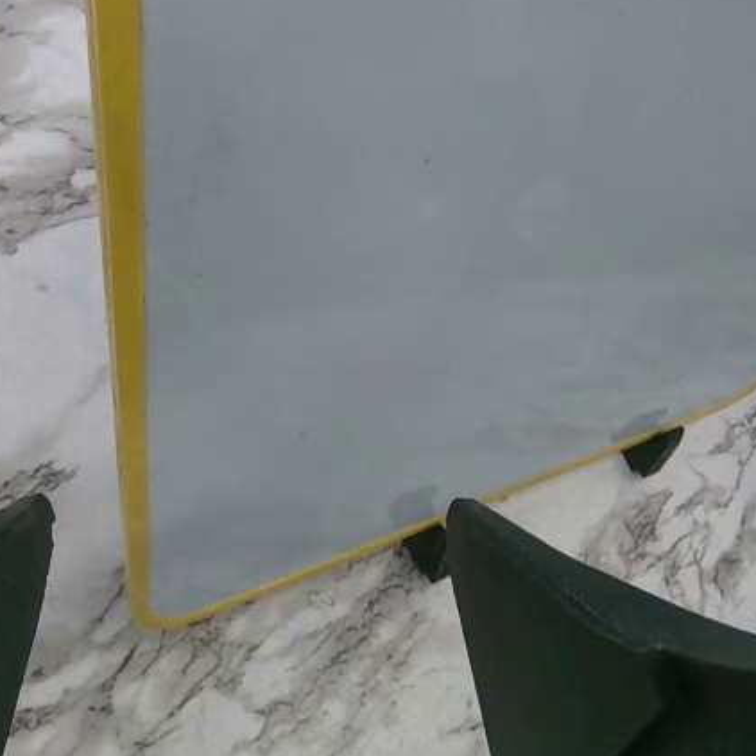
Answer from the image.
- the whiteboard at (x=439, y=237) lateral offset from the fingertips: right by 4.2 cm
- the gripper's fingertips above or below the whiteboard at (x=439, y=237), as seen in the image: below
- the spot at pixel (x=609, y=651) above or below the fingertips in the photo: below
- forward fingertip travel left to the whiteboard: 4.9 cm
